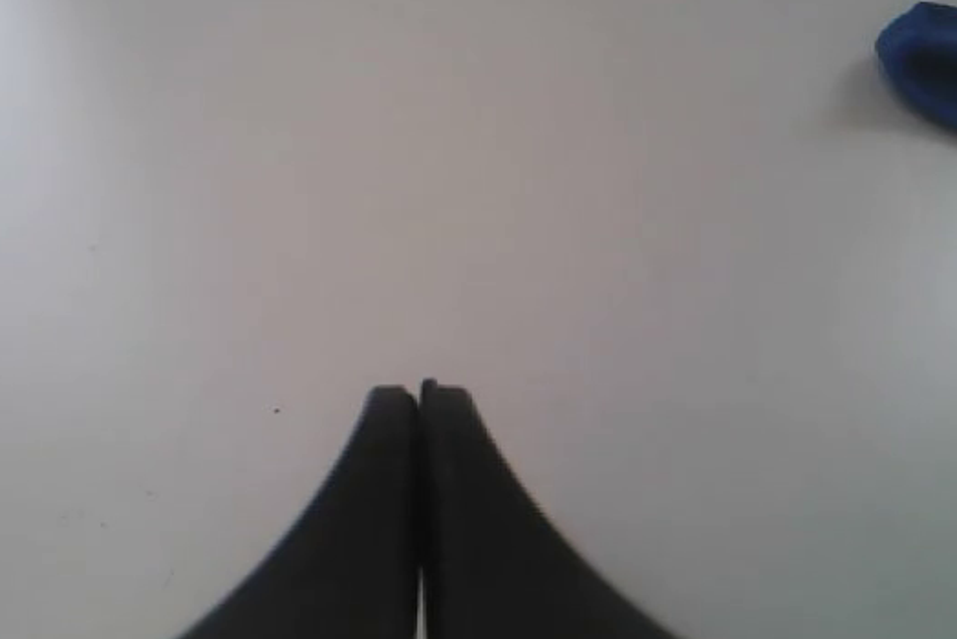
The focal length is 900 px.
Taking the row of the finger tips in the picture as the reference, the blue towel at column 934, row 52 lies above it.
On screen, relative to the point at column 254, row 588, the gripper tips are higher.
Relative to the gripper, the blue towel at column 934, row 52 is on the right.
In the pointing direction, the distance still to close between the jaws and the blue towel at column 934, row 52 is 21.7 centimetres.
